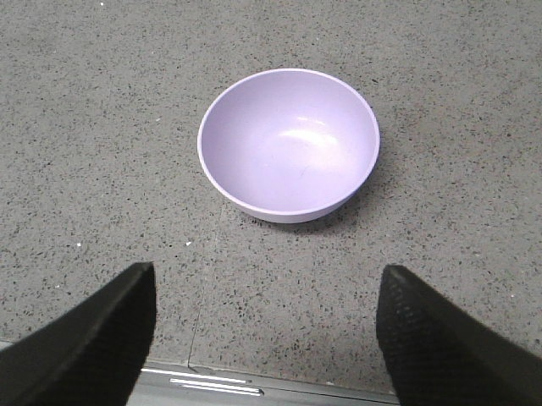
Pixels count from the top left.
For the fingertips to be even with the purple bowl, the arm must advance 251 mm.
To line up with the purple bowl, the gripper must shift right.
